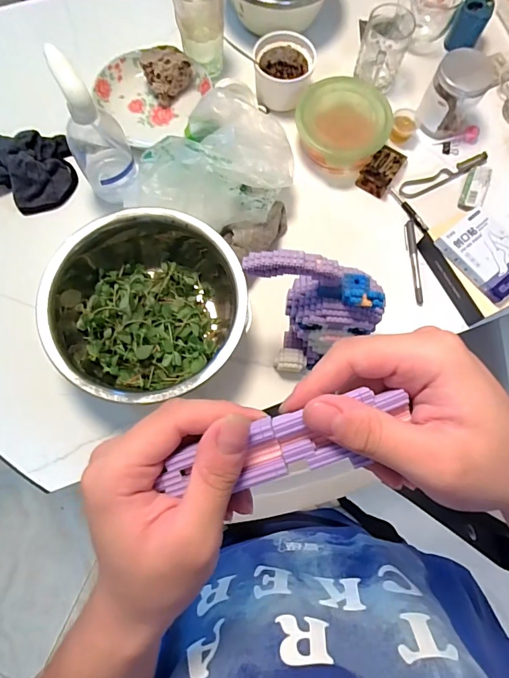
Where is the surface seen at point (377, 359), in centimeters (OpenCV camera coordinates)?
(5.7, 0.9, 18.9)

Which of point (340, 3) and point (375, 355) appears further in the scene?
point (340, 3)

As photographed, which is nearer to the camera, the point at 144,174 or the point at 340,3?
the point at 144,174

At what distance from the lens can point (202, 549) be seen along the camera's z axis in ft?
0.564

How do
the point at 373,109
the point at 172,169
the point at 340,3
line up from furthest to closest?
1. the point at 340,3
2. the point at 373,109
3. the point at 172,169

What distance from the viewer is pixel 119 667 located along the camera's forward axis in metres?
0.195

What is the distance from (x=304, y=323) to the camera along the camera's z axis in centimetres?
48.9

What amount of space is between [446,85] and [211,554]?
72.3 cm

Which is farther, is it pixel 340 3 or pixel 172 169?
pixel 340 3

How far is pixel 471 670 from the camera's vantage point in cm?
21.4

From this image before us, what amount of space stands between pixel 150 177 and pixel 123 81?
0.268 meters

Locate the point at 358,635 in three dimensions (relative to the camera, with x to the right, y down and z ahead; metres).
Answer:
(0.065, 0.186, 0.256)

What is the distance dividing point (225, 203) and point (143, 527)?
1.536 feet

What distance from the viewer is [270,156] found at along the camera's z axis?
23.20 inches

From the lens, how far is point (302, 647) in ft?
0.798

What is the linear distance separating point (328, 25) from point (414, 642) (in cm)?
92.8

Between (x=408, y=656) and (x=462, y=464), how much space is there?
0.144 meters

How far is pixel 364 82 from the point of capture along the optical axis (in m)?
0.642

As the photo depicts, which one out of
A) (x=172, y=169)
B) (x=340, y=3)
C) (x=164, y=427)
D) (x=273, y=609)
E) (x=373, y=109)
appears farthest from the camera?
(x=340, y=3)

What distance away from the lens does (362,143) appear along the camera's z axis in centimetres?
63.4

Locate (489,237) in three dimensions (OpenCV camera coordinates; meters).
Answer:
(0.328, -0.141, 0.569)

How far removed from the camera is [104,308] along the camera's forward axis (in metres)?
0.542

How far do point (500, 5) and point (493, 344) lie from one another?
623 millimetres
